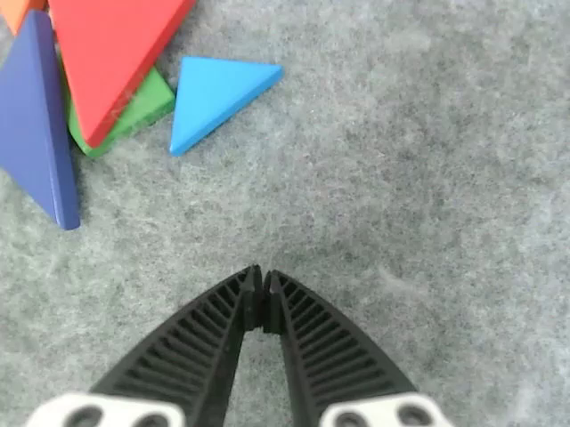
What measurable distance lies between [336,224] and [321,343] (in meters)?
0.057

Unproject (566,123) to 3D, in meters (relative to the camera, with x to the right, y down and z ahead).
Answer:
(0.108, -0.032, 0.152)

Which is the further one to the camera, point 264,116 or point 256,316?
point 264,116

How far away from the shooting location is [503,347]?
141 millimetres

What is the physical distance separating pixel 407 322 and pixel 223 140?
9.2 cm

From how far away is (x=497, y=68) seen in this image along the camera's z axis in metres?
0.154

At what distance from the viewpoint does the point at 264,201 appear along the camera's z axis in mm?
145

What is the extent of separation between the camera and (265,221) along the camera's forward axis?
5.67 inches

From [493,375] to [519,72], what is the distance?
11.2 cm

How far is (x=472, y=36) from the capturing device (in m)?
0.155

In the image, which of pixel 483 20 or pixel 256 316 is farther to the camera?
pixel 483 20

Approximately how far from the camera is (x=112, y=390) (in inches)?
3.08

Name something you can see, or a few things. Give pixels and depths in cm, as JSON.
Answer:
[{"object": "loose blue triangle", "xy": [213, 94], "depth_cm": 13.5}]

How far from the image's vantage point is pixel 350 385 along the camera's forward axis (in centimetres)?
8.3

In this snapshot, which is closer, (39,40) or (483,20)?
(39,40)

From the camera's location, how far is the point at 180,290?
140 mm

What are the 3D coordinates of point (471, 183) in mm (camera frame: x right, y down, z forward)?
(70, -9, 148)
